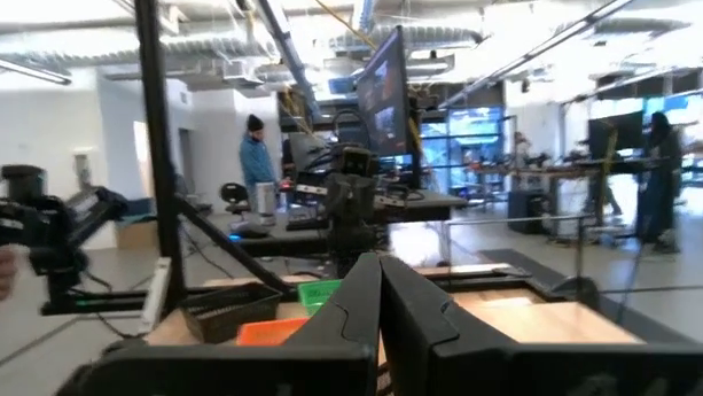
the spot at pixel <446, 22> distance from viewpoint (meters): 3.99
measured depth of the spot at pixel <637, 372> (meters): 0.04
more remote of the spot at pixel <543, 118> and the spot at pixel <311, 41>: spot at pixel <543, 118>
viewer distance to the spot at pixel <469, 51> (meters): 4.80
